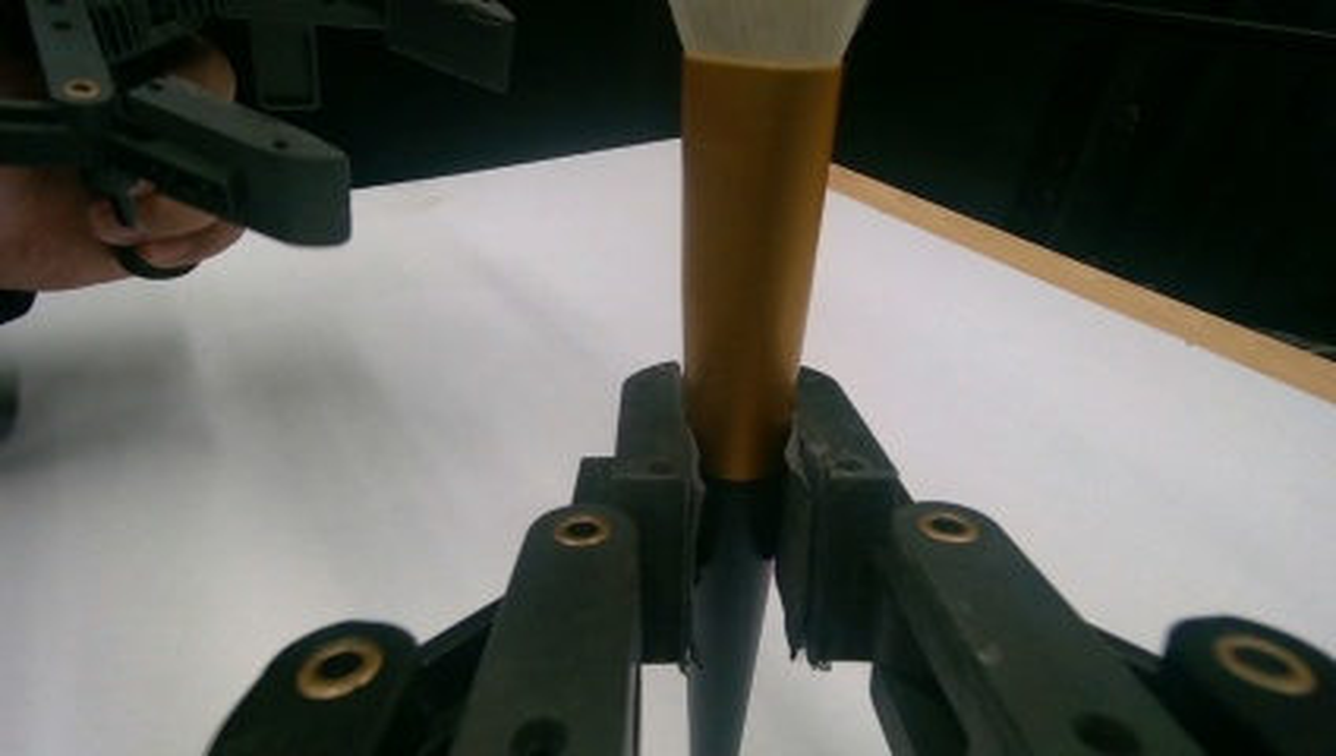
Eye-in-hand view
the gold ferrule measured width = 0.5 inches.
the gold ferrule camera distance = 2.5 inches.
